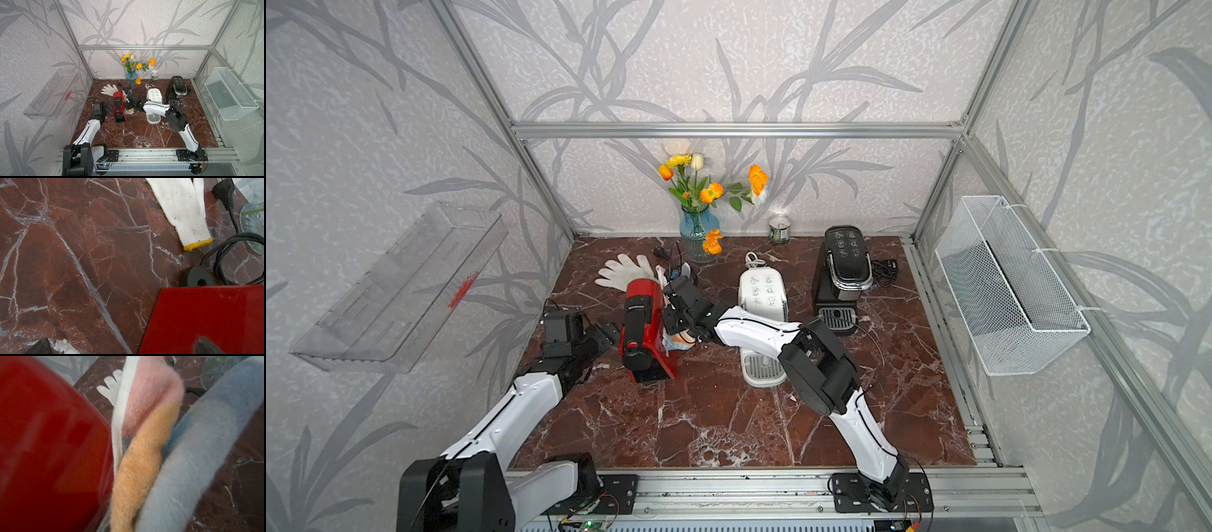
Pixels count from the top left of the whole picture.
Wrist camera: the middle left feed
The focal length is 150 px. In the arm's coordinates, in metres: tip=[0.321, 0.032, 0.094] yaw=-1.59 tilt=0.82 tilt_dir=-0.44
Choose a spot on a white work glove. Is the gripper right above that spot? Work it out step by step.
White work glove: at (174, 194)
Going straight down, the gripper lands at: (93, 326)
Gap right in the image ≈ 0.128 m
Gap up in the image ≈ 0.197 m
Image right, in the arm's axes = (cos(yaw), sin(yaw)) = (cos(-1.59), sin(-1.59)) = (-0.019, -1.000)
Image up, in the arm's axes = (-sin(yaw), cos(yaw)) = (1.000, -0.019)
Move = gap right × image right + gap up × image up = 0.128 × (-0.019, -1.000) + 0.197 × (1.000, -0.019) = (0.195, -0.132) m
Target = tip + move = (0.321, 0.032) + (0.195, -0.132) = (0.516, -0.100) m
Distance to move = √(0.195² + (-0.132)²) = 0.235 m
Lined up (within 0.02 m)? 0.235 ≥ 0.02, so no
